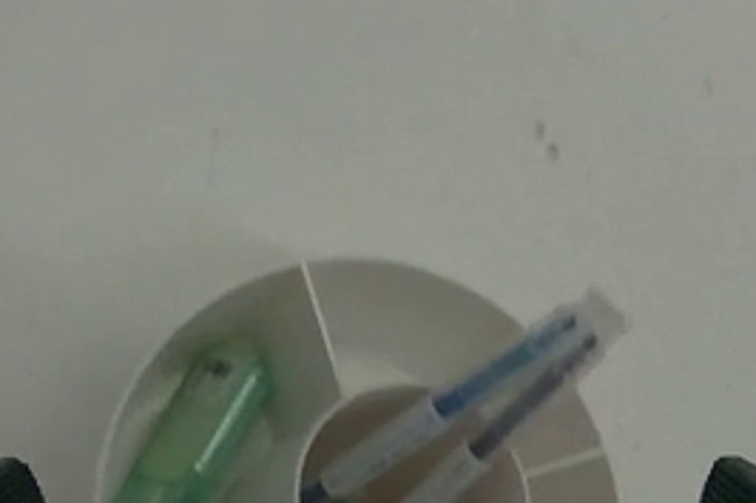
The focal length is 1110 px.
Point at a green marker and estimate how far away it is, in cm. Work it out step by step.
Location: (194, 439)
Edges: (145, 445), (216, 486)
Apparent size = sqrt((216 - 145)**2 + (486 - 445)**2) = 82 px
Real size ~ 2.3 cm
Distance = focal length * real size / apparent size = 1110 * 2.3 / 82 = 31.1 cm
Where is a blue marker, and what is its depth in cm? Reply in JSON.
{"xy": [478, 382], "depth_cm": 27.0}
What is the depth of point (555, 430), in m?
0.323
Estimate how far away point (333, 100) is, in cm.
43.6
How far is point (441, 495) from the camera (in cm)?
28.7
